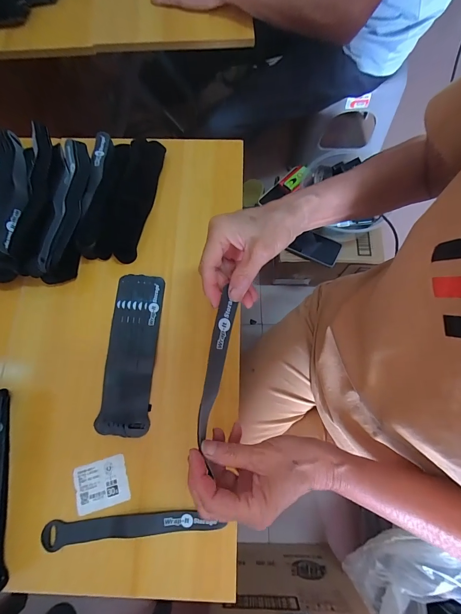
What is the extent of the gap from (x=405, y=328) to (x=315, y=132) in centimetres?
106.3

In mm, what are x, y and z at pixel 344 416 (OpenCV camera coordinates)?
(136, 131, 352)

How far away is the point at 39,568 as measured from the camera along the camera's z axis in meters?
0.31

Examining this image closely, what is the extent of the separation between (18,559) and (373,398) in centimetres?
41.1

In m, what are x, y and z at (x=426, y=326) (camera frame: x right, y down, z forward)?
(0.151, 0.015, 0.227)

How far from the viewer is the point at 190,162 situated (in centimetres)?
48.3

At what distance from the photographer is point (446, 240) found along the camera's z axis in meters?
0.22

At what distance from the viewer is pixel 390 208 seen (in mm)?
356

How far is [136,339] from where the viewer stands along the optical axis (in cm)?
37.3

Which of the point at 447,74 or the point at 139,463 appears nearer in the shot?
the point at 139,463

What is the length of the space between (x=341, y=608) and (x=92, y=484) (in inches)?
20.24

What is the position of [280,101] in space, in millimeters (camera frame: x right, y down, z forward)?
(119, -490, 704)

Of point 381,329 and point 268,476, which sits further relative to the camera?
point 381,329

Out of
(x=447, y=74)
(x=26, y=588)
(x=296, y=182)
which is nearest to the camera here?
(x=26, y=588)

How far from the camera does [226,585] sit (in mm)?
311

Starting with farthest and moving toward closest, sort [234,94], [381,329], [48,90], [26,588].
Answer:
[48,90] > [234,94] > [26,588] > [381,329]

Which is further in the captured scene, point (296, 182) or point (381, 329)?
point (296, 182)

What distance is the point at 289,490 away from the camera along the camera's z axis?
9.21 inches

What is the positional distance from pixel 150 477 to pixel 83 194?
37.5cm

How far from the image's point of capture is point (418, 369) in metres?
0.23

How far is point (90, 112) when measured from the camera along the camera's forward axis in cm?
100.3

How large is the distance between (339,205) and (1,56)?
68.2cm

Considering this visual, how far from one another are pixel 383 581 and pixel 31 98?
1507 mm
